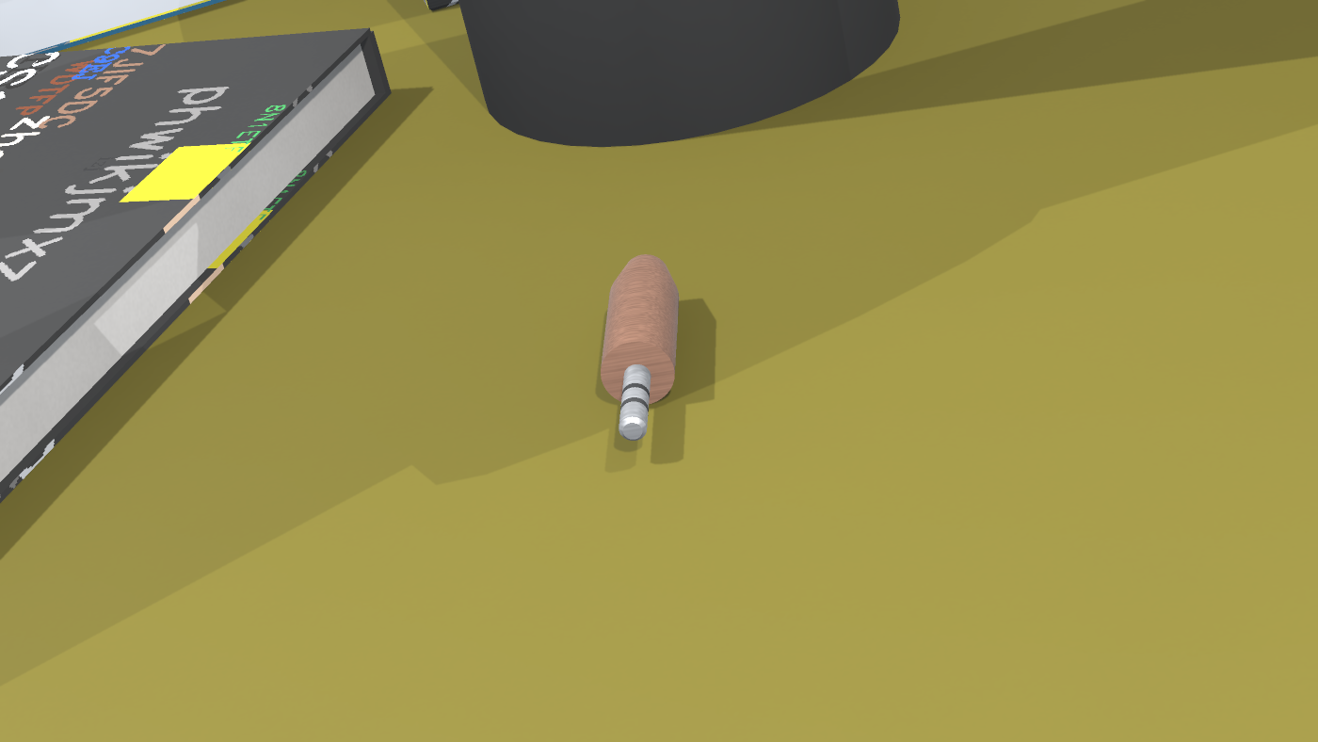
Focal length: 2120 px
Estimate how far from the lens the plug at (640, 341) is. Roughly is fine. 11 in
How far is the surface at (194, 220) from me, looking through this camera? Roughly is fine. 13 in
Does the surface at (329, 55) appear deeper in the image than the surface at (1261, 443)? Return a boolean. True
